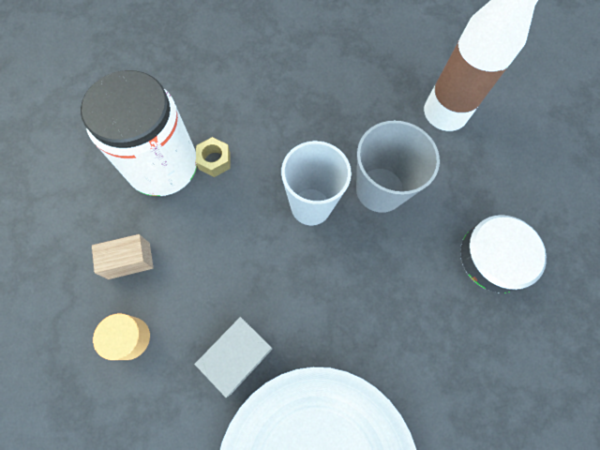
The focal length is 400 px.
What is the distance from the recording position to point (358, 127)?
1.723ft

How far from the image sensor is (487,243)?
442 mm

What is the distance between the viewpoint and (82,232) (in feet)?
1.535

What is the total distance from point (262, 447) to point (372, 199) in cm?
28.2

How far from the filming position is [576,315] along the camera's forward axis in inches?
17.87

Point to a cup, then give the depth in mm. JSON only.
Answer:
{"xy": [394, 164], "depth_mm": 488}

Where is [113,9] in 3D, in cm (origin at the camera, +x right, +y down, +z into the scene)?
(-27.0, -31.2, 57.7)

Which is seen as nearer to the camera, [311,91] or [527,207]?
[527,207]

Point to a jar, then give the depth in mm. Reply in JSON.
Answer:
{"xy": [140, 131], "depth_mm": 371}

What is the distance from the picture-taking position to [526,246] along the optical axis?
442mm

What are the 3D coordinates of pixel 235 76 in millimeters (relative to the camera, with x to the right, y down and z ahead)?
(-88, -204, 546)

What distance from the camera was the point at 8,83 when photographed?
53.1cm

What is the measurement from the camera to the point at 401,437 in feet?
1.280

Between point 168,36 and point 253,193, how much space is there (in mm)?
273

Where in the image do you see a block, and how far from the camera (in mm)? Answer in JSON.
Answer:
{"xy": [122, 257], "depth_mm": 425}

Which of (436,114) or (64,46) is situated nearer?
(436,114)

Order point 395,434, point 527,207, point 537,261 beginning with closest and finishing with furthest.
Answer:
point 395,434 < point 537,261 < point 527,207

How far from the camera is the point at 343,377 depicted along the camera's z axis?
405mm

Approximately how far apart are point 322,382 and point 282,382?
0.132 feet

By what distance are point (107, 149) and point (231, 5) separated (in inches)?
13.12
